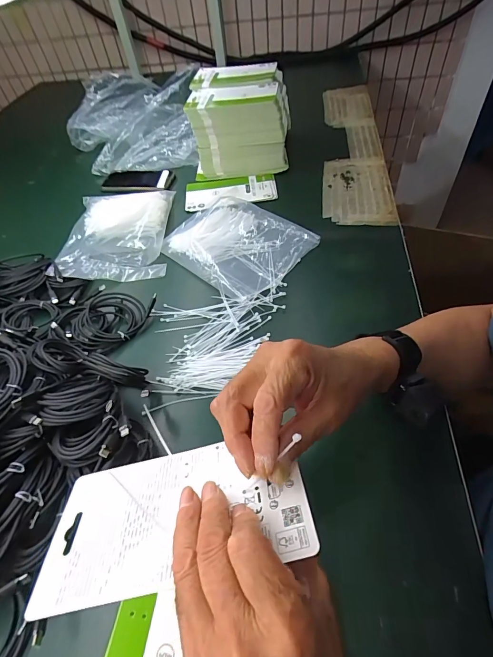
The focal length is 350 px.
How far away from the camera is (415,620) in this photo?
28.6 cm

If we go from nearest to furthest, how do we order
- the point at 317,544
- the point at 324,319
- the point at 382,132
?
1. the point at 317,544
2. the point at 324,319
3. the point at 382,132

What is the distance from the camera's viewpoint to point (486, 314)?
1.304ft

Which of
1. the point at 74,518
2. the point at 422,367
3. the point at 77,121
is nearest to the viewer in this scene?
the point at 74,518

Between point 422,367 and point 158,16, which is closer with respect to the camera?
point 422,367

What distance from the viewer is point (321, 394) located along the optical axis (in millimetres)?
250

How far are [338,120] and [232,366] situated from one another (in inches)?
30.03

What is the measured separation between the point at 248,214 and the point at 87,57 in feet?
4.008

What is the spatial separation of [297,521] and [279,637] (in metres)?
0.063

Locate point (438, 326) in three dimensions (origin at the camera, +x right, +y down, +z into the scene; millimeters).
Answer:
(205, -2, 375)

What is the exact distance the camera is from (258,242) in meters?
0.612

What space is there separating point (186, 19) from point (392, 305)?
125.7 centimetres

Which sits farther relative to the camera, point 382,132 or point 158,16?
point 382,132

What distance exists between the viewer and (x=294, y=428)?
24.8 centimetres

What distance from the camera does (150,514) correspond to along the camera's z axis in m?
0.249

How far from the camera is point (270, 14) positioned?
3.581ft

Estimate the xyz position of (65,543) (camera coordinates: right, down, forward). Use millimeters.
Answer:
(-125, 149, 243)

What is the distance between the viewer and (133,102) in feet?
3.338

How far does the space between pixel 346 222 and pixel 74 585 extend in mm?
612

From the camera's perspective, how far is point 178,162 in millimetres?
836

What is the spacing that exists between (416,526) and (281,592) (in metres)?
0.230

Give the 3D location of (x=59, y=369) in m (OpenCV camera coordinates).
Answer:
(-0.224, 0.049, 0.420)

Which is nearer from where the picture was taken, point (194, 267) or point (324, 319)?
point (324, 319)
